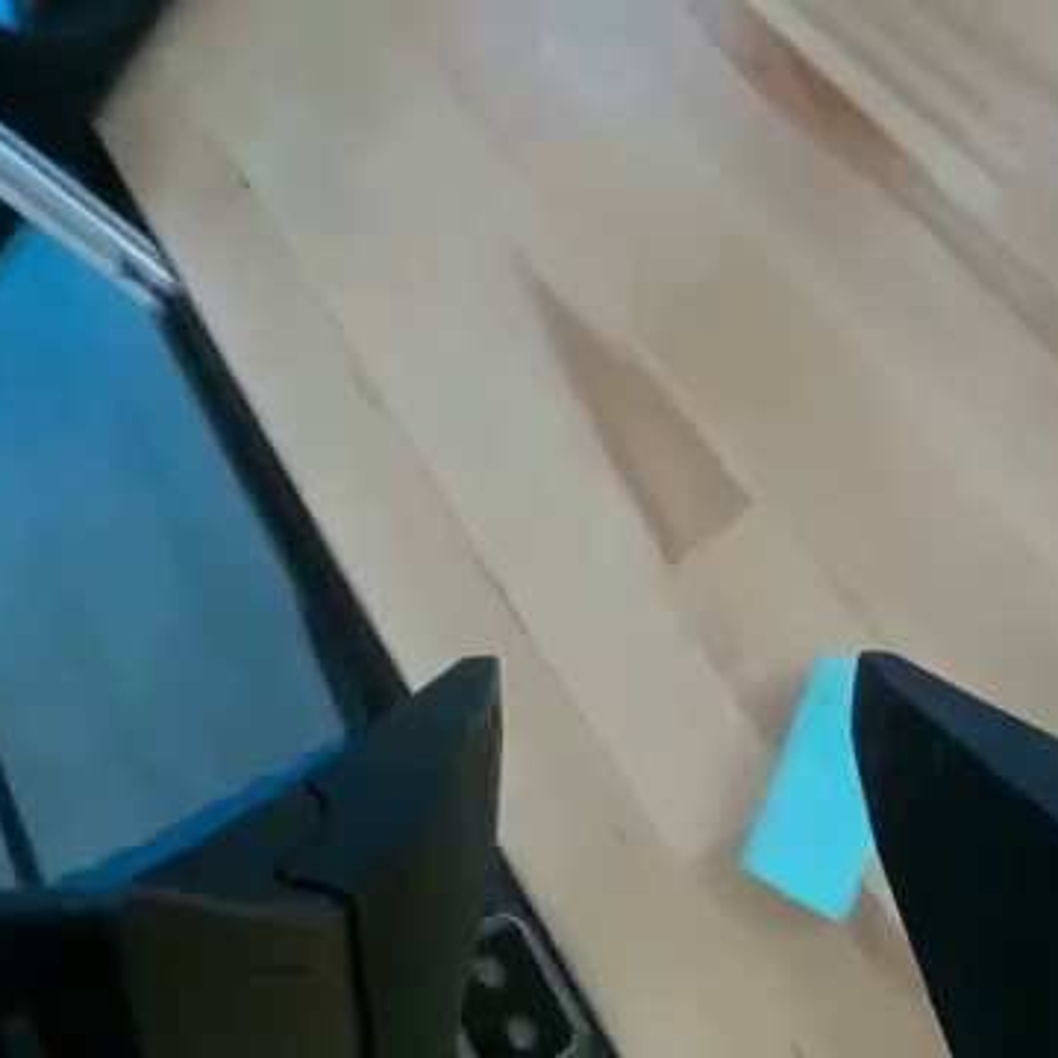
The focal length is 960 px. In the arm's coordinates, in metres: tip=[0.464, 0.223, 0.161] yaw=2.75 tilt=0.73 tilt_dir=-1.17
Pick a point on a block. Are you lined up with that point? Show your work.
Block: pixel (806, 794)
Where the gripper would land if it went straight down: (979, 669)
Offset right in the image ≈ -0.041 m
Offset up in the image ≈ -0.032 m
Image right, in the arm's axes = (cos(yaw), sin(yaw)) = (cos(2.75), sin(2.75)) = (-0.924, 0.382)
Image up, in the arm's axes = (-sin(yaw), cos(yaw)) = (-0.382, -0.924)
Move = offset right × image right + offset up × image up = -0.041 × (-0.924, 0.382) + (-0.032) × (-0.382, -0.924) = (0.050, 0.014) m
Target = tip + move = (0.464, 0.223) + (0.050, 0.014) = (0.514, 0.237) m
Length of the move = √(0.050² + 0.014²) = 0.052 m
Lined up (within 0.02 m)? 0.052 ≥ 0.02, so no
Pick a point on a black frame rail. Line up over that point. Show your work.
Black frame rail: pixel (312, 559)
Where the gripper would land if it went straight down: (979, 669)
Offset right in the image ≈ -0.231 m
Offset up in the image ≈ 0.039 m
Image right, in the arm's axes = (cos(yaw), sin(yaw)) = (cos(2.75), sin(2.75)) = (-0.924, 0.382)
Image up, in the arm's axes = (-sin(yaw), cos(yaw)) = (-0.382, -0.924)
Move = offset right × image right + offset up × image up = -0.231 × (-0.924, 0.382) + 0.039 × (-0.382, -0.924) = (0.199, -0.124) m
Target = tip + move = (0.464, 0.223) + (0.199, -0.124) = (0.663, 0.099) m
Length of the move = √(0.199² + (-0.124)²) = 0.234 m
Lined up before moving (within 0.02 m)? 0.234 ≥ 0.02, so no
